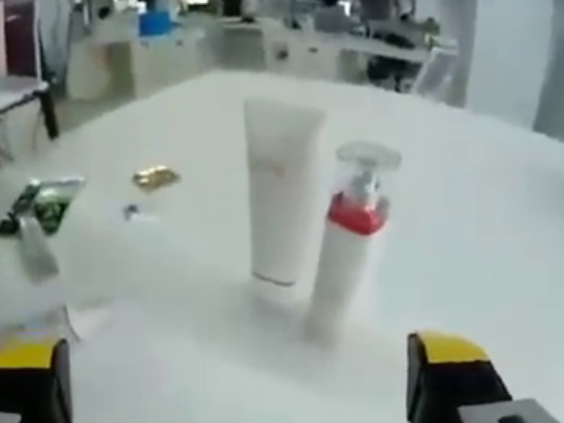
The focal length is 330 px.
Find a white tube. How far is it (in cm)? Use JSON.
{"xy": [283, 131], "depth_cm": 22.2}
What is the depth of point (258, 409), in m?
0.22
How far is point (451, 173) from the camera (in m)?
0.53
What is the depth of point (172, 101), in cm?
90.7
